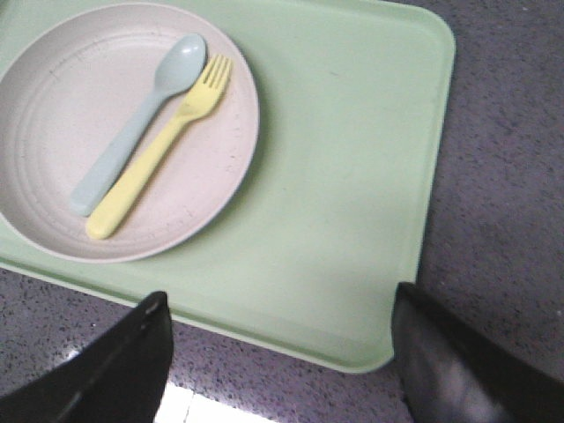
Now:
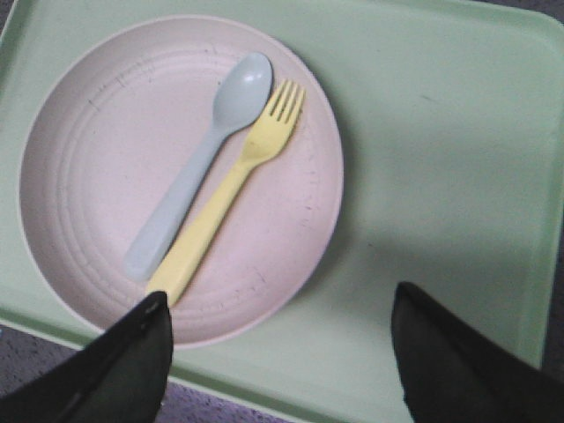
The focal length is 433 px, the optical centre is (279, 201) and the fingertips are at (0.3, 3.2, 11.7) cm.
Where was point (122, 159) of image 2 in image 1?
[75, 118]
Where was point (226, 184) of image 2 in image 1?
[162, 136]
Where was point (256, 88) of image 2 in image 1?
[192, 61]
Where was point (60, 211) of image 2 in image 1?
[17, 159]
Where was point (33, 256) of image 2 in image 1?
out of view
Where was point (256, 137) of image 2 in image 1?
[191, 99]
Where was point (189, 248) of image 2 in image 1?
[128, 186]
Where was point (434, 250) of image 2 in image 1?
[334, 193]
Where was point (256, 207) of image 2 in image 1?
[188, 156]
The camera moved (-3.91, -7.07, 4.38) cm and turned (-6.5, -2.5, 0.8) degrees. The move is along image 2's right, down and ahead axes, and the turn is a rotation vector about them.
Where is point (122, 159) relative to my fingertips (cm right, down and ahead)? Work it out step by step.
Same point in image 1: (75, 118)
Lens distortion: small
With the camera's turn undone = (75, 118) rotated by (6.5, 2.5, -0.8) degrees = (91, 71)
Shift in y = 71 - 159 = -88 px
Pixels from centre = 71 - 201 = -130 px
Depth = (focal length × move down - pixels from centre × move ahead) / shift = (433 × (-7.07) - (-130) × 4.38) / (-88) = (-3061.31 - (-569.4)) / (-88) = -2491.91 / (-88) = 28.3 cm
Right of the camera = (x - centre x) × depth / focal length = (122 - 279) × 28.3 / 433 = -10.3 cm
Down from the camera = (y - centre y) × depth / focal length = (159 - 201) × 28.3 / 433 = -2.7 cm
From the fingertips = (right, down, depth) - fingertips = (-10.3, -2.7, 28.3) - (0.3, 3.2, 11.7) = (-10.6, -5.9, 16.6) cm
Between the fingers? no
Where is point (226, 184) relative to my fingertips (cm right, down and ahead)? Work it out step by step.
Same point in image 1: (162, 136)
Lens distortion: small
With the camera's turn undone = (162, 136) rotated by (6.5, 2.5, -0.8) degrees = (178, 87)
Shift in y = 87 - 184 = -97 px
Pixels from centre = 87 - 201 = -114 px
Depth = (focal length × move down - pixels from centre × move ahead) / shift = (433 × (-7.07) - (-114) × 4.38) / (-97) = (-3061.31 - (-499.32)) / (-97) = -2561.99 / (-97) = 26.4 cm
Right of the camera = (x - centre x) × depth / focal length = (226 - 279) × 26.4 / 433 = -3.2 cm
Down from the camera = (y - centre y) × depth / focal length = (184 - 201) × 26.4 / 433 = -1.0 cm
From the fingertips = (right, down, depth) - fingertips = (-3.2, -1.0, 26.4) - (0.3, 3.2, 11.7) = (-3.5, -4.2, 14.7) cm
Between the fingers? no
